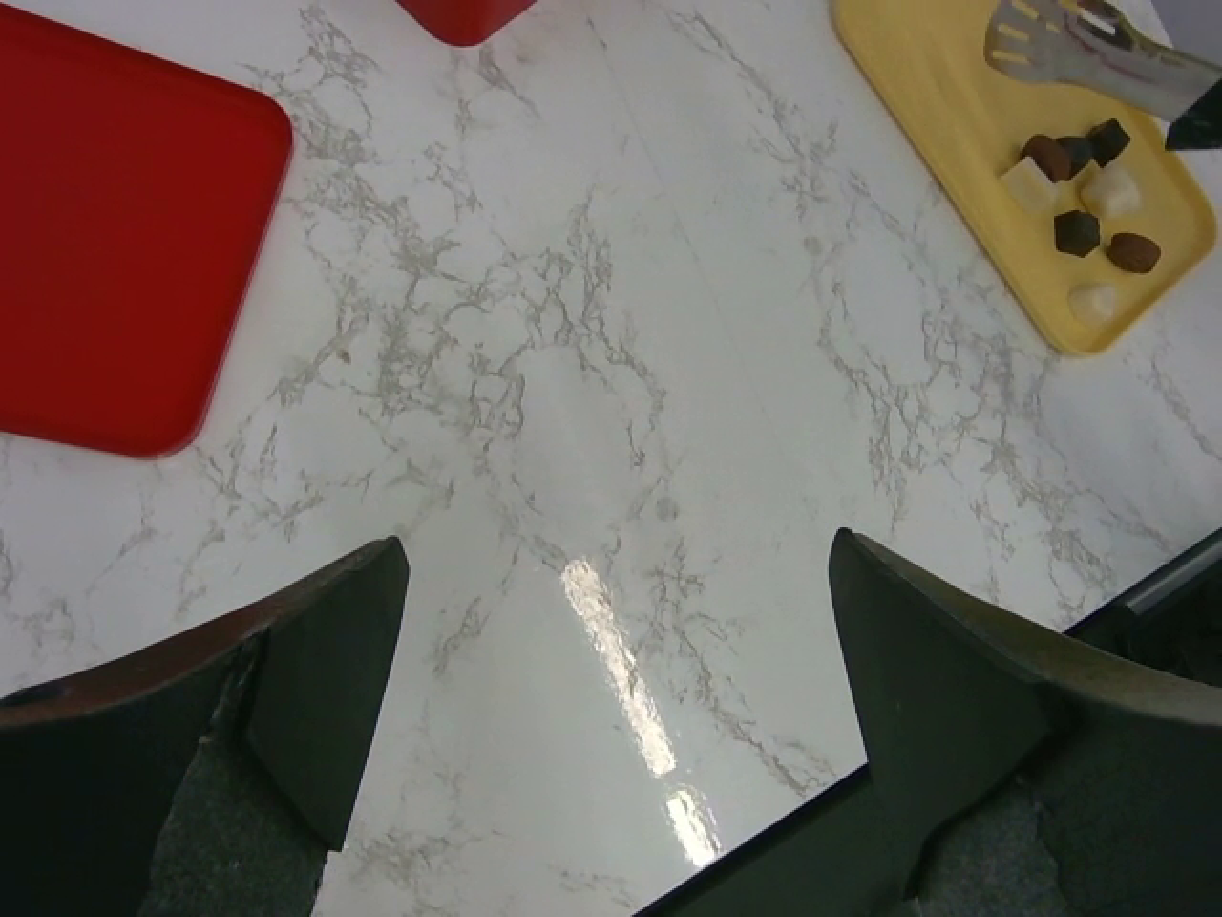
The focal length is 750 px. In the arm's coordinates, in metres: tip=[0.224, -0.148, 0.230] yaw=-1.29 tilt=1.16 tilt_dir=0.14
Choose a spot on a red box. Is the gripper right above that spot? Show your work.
Red box: pixel (468, 29)
Going straight down, the gripper lands at: (478, 614)
Offset right in the image ≈ -0.022 m
Offset up in the image ≈ 0.305 m
Image right, in the arm's axes = (cos(yaw), sin(yaw)) = (cos(-1.29), sin(-1.29)) = (0.277, -0.961)
Image up, in the arm's axes = (-sin(yaw), cos(yaw)) = (0.961, 0.277)
Move = offset right × image right + offset up × image up = -0.022 × (0.277, -0.961) + 0.305 × (0.961, 0.277) = (0.287, 0.106) m
Target = tip + move = (0.224, -0.148) + (0.287, 0.106) = (0.511, -0.042) m
Length of the move = √(0.287² + 0.106²) = 0.306 m
Lined up (within 0.02 m)? 0.306 ≥ 0.02, so no
